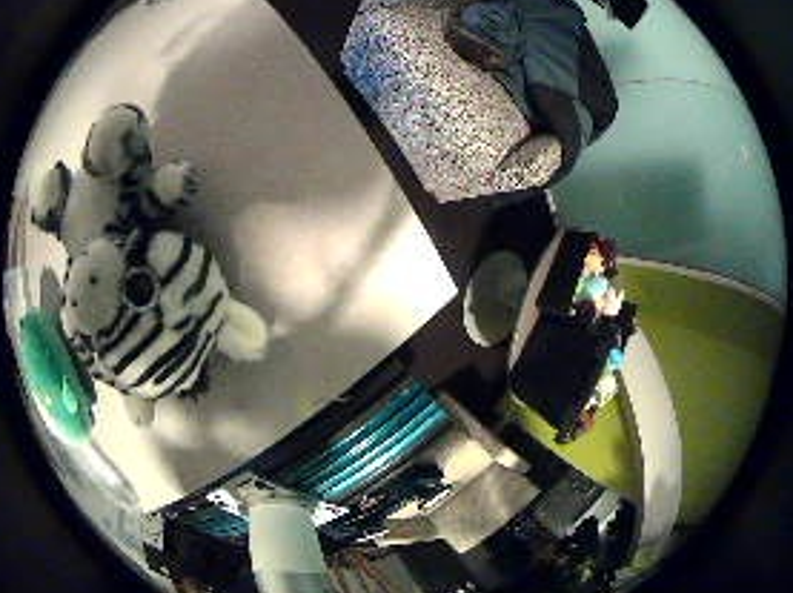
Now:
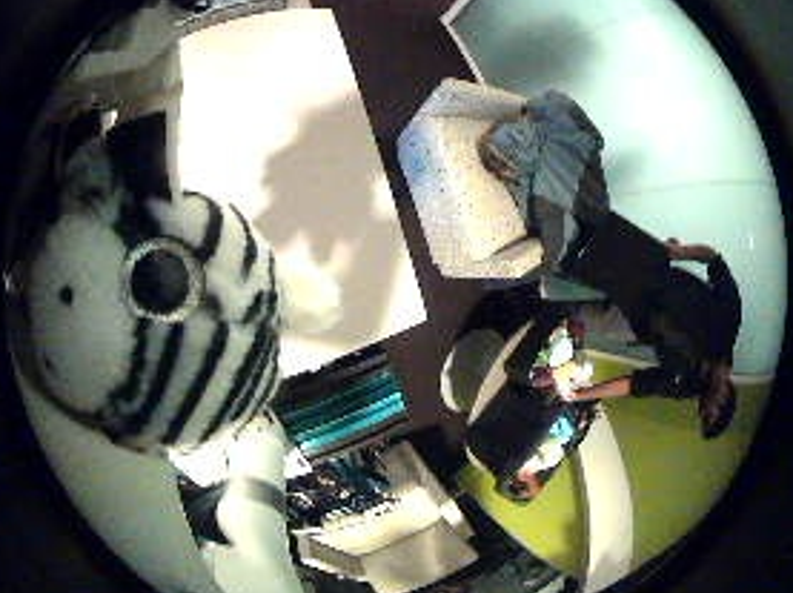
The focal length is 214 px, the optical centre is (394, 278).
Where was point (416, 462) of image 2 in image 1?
[459, 411]
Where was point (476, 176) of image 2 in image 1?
[456, 68]
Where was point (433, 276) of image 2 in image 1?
[431, 205]
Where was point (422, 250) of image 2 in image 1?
[409, 178]
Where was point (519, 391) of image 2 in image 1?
[559, 323]
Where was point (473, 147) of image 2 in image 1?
[441, 36]
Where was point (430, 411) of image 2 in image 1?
[457, 351]
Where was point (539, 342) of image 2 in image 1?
[573, 259]
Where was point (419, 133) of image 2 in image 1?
[364, 37]
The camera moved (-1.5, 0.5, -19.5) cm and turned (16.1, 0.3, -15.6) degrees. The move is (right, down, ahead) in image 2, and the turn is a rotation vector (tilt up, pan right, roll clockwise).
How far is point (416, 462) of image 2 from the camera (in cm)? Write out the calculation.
Match in image 1: (459, 411)
Lens distortion: too large to triangulate
Depth ≈ 93.4 cm
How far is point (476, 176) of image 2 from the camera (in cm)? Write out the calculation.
Match in image 1: (456, 68)
Lens distortion: too large to triangulate
Depth ≈ 81.9 cm
